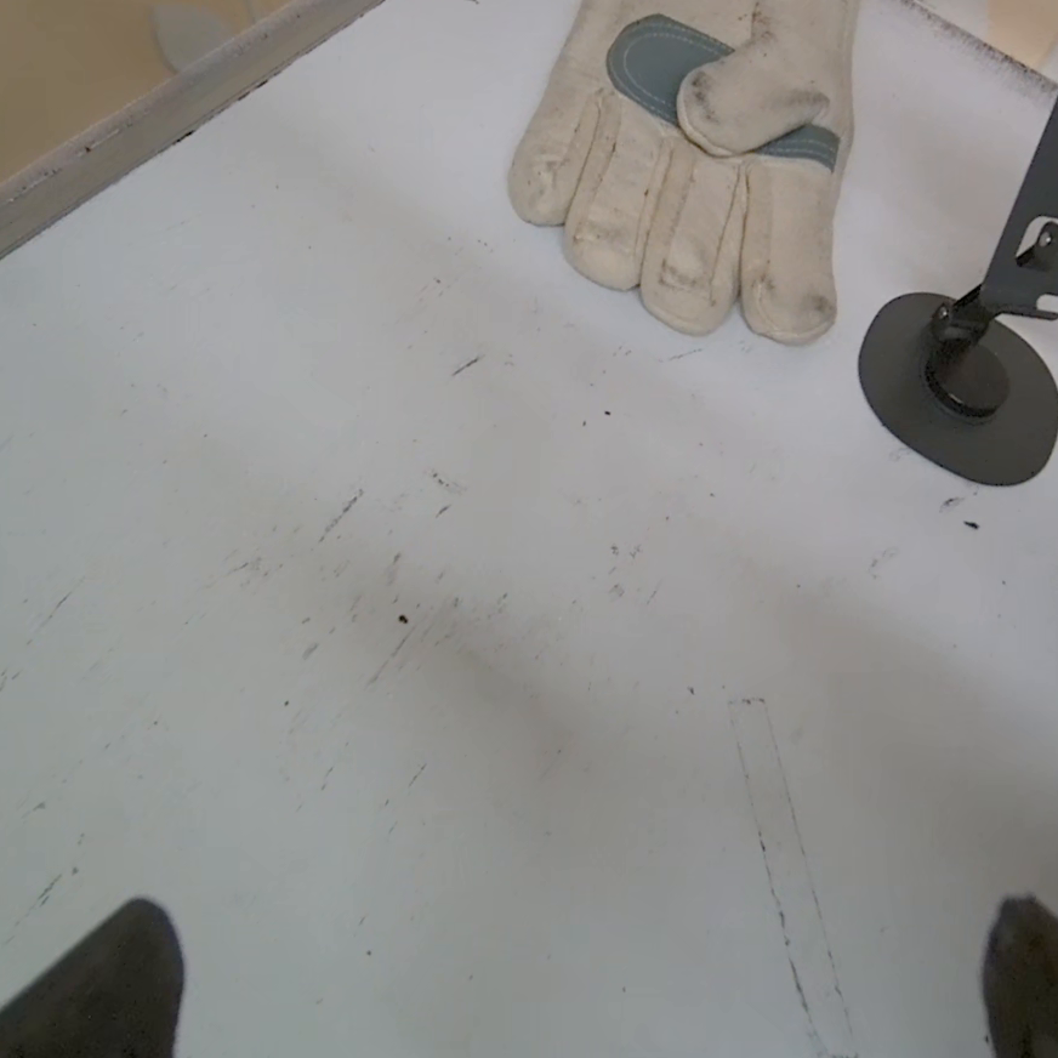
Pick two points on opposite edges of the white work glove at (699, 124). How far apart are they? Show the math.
Physical span ≈ 13.1 cm
Opposite edges: (548, 90), (843, 157)
Apparent span = sqrt((843 - 548)^2 + (157 - 90)^2) = 303 px
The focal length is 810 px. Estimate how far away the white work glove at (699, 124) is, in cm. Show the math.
Depth = focal length * physical span / apparent span = 810 * 13.1 / 303 = 35.0 cm
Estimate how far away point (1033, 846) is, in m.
0.244
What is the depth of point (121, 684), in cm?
22.3
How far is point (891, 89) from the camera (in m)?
0.403
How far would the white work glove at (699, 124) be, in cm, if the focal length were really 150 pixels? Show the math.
Depth = focal length * physical span / apparent span = 150 * 13.1 / 303 = 6.5 cm
